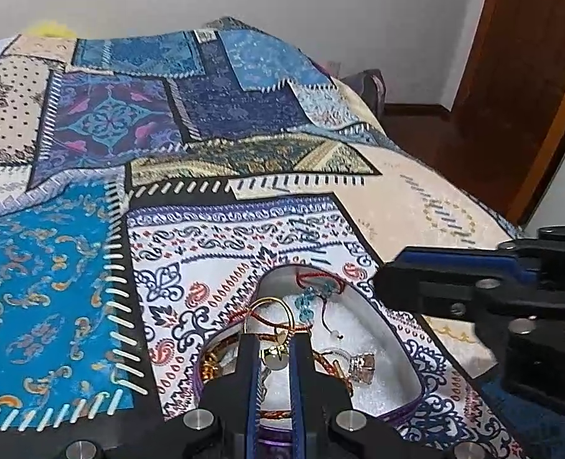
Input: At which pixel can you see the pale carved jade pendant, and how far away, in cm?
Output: I can't tell, because I don't see any pale carved jade pendant.
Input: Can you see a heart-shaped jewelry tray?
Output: yes
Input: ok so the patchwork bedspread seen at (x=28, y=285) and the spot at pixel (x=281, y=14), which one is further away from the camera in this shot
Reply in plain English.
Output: Looks like the spot at pixel (x=281, y=14).
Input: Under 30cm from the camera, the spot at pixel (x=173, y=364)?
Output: yes
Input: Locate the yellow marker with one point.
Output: I can't spot any yellow marker.
